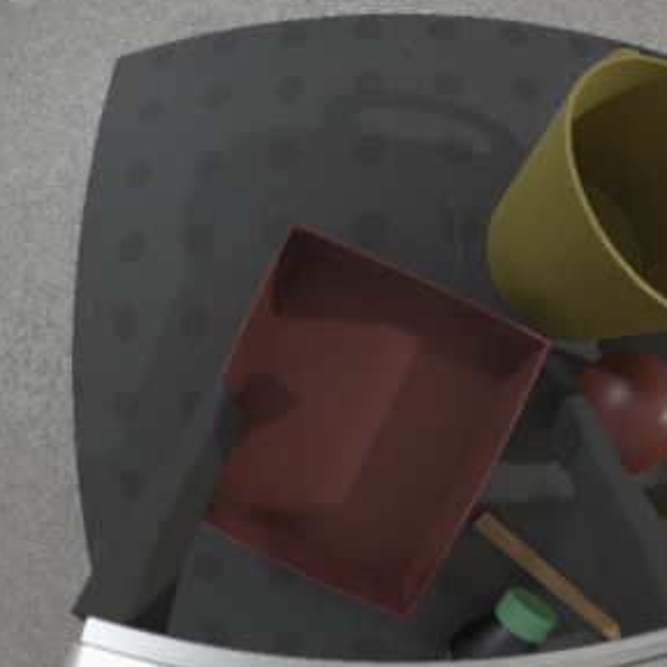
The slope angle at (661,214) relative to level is 90°.
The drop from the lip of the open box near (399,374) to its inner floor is 0.037 m.
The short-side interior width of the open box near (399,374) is 0.112 m.
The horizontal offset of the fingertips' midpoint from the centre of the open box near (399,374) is 0.022 m.
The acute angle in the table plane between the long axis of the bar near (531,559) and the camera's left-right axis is 42°.
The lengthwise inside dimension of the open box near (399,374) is 0.130 m.
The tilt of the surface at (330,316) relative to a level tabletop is 0°.
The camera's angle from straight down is 8°.
